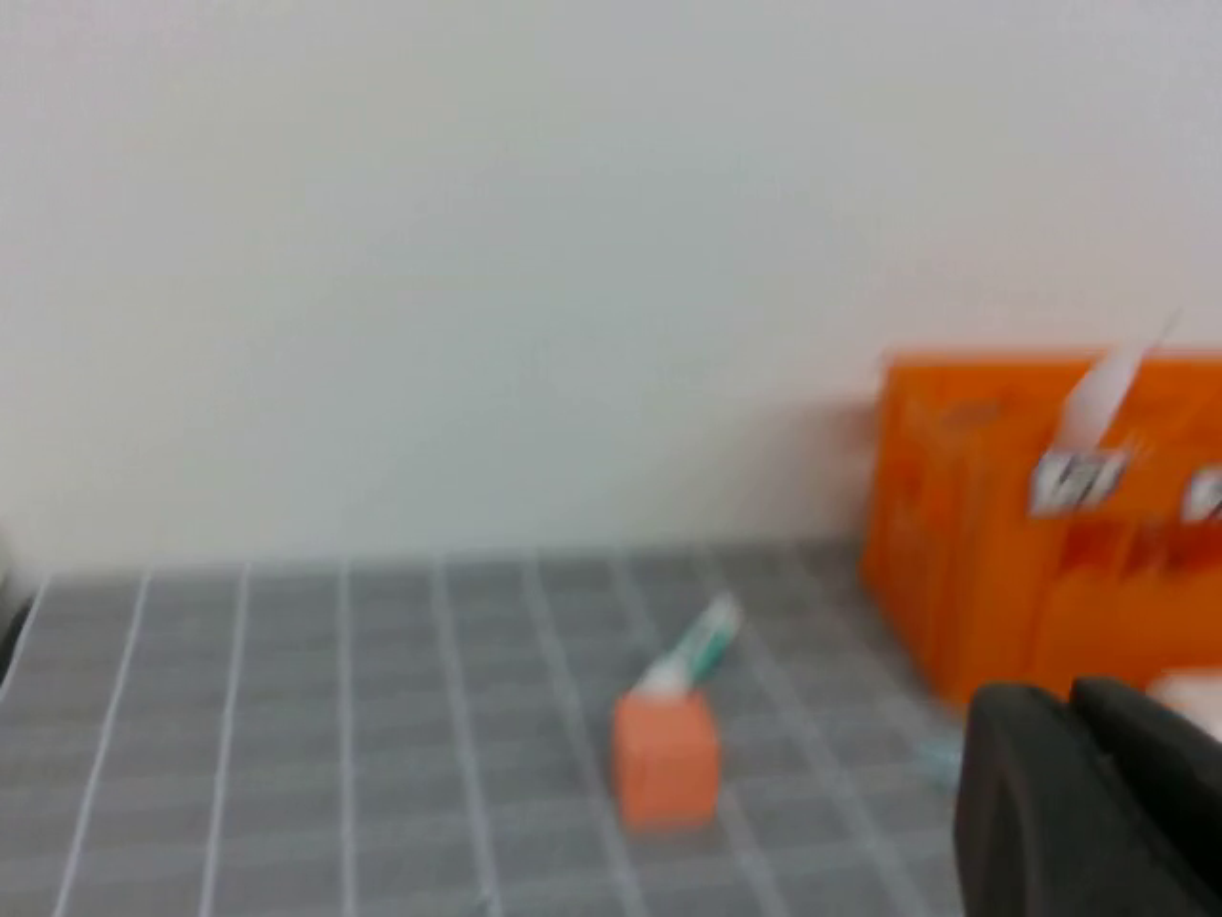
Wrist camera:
the orange block @ (669, 755) est. width = 41 mm
lens-to-orange block @ (669, 755) distance = 446 mm
